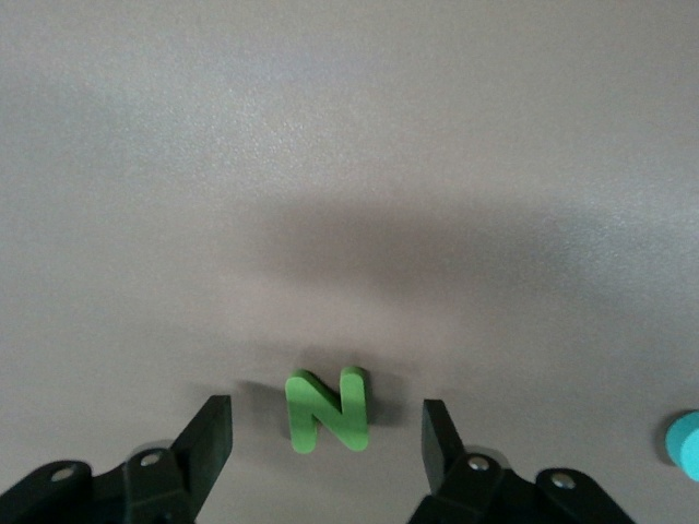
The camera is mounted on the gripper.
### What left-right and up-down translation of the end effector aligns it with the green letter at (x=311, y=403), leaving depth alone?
left 0.5 centimeters, up 1.1 centimeters

